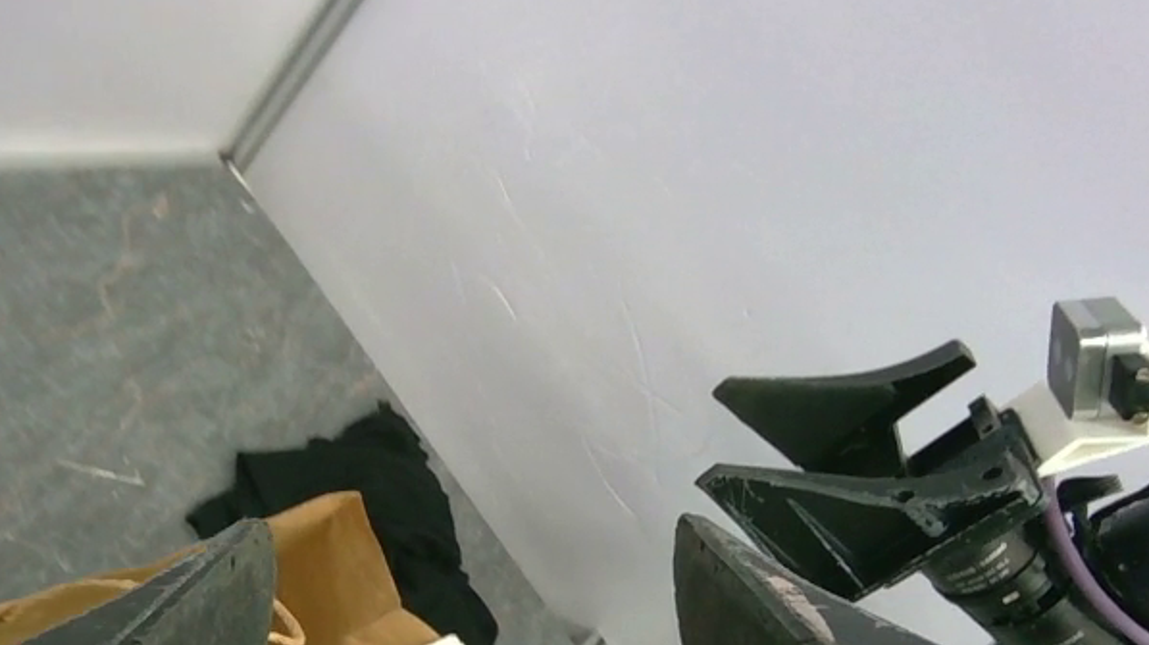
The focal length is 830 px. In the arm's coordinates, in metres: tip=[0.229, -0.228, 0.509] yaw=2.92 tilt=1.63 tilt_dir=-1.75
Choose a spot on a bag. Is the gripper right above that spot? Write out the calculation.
Bag: pixel (351, 632)
Going straight down, the gripper lands: below the picture
Offset right in the picture ≈ 0.093 m
Offset up in the picture ≈ 0.110 m
Picture right, in the arm's axes = (cos(yaw), sin(yaw)) = (cos(2.92), sin(2.92)) = (-0.976, 0.220)
Picture up, in the arm's axes = (-sin(yaw), cos(yaw)) = (-0.220, -0.976)
Move = offset right · picture right + offset up · picture up = 0.093 · (-0.976, 0.220) + 0.110 · (-0.220, -0.976) = (-0.115, -0.087) m
Target = tip + move = (0.229, -0.228) + (-0.115, -0.087) = (0.114, -0.315) m
Distance to move = √((-0.115)² + (-0.087)²) = 0.144 m
Lined up (within 0.02 m)? 0.144 ≥ 0.02, so no
